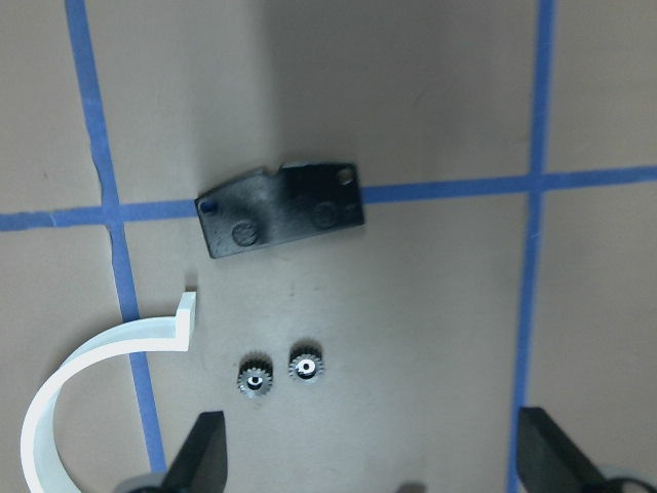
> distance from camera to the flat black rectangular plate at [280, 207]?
26.1 cm.
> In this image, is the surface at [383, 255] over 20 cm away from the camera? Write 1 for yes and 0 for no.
1
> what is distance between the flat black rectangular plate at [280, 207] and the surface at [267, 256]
3.4 cm.
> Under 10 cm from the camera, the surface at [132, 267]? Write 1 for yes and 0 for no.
0
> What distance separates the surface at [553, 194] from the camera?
28.5 cm.
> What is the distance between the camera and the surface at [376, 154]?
26.8 cm.
